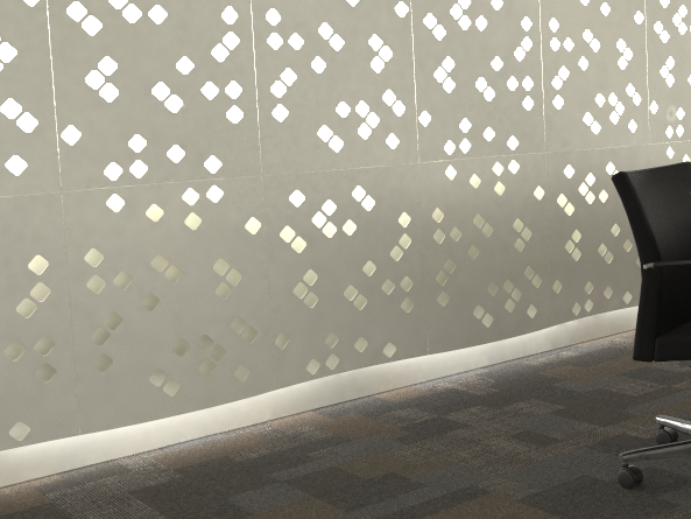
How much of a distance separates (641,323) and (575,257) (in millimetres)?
1611

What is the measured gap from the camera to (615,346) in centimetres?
390

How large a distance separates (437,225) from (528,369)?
2.06ft

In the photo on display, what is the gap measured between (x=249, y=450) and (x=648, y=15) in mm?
2363

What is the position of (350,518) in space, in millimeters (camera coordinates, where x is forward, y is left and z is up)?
(2404, -13, -590)

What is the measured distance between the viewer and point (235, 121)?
310cm

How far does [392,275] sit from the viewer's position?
3.40 metres

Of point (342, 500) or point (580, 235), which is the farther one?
point (580, 235)

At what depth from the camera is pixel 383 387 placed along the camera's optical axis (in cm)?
349

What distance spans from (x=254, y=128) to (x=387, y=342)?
851mm

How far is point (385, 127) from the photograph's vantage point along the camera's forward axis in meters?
3.32

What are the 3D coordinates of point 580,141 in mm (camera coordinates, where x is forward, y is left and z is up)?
(3830, -888, 443)

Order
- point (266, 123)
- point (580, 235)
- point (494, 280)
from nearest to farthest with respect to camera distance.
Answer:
point (266, 123)
point (494, 280)
point (580, 235)

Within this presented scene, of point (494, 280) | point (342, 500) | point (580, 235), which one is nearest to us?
point (342, 500)

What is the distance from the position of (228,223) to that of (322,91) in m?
0.51

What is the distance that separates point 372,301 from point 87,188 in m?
1.00

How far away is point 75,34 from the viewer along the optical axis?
2.75 metres

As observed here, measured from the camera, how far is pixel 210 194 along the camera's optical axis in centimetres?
307

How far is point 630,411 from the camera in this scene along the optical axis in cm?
306

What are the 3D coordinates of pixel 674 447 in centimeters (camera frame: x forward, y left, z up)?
(246, -79, -45)

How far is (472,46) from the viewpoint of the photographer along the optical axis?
351 centimetres

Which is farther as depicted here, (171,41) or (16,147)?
(171,41)

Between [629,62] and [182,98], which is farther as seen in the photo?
[629,62]
